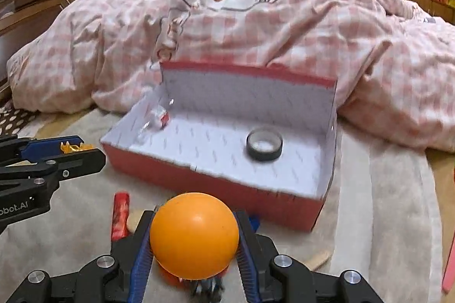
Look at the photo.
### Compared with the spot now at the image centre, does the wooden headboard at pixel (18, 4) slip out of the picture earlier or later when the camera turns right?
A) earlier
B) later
A) earlier

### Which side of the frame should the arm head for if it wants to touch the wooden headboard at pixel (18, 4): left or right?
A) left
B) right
A) left

